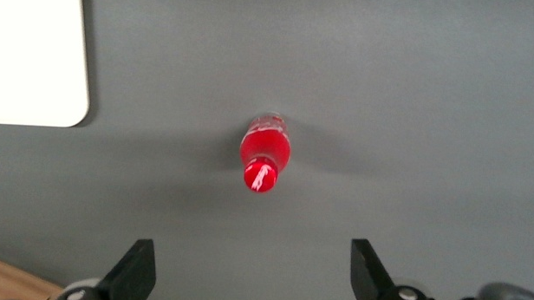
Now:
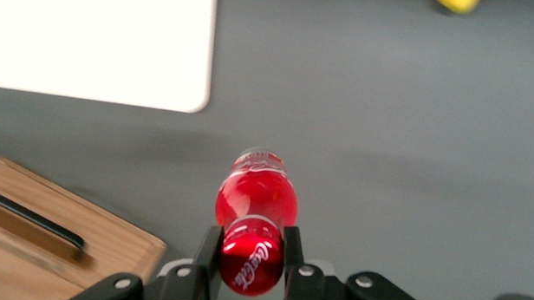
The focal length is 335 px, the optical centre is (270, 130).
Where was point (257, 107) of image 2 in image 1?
[151, 113]
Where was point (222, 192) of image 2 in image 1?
moved
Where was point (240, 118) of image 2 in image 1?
[132, 128]
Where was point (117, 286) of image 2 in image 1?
on the gripper
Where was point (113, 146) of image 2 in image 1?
out of view
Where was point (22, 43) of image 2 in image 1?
out of view
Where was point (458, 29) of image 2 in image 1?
out of view
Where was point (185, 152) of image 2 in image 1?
[73, 175]
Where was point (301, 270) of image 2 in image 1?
on the gripper
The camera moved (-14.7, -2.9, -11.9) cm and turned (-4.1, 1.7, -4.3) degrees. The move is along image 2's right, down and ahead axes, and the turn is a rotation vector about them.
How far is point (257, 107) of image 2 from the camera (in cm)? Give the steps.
In image 1: (151, 113)
Lens distortion: small
With the camera's turn undone = (151, 113) rotated by (4.1, -1.7, 4.3) degrees = (141, 79)
Disparity in x = 141 - 257 = -116 px
Pixels from centre = 141 - 270 = -129 px
Depth = (focal length · move right - pixels from centre · move ahead) / disparity = (335 · (-14.7) - (-129) · (-11.9)) / (-116) = (-4924.5 - 1535.1) / (-116) = -6459.6 / (-116) = 55.7 cm
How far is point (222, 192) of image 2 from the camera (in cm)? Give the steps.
In image 1: it moved, so can't triangulate
Estimated depth ≈ 18.8 cm
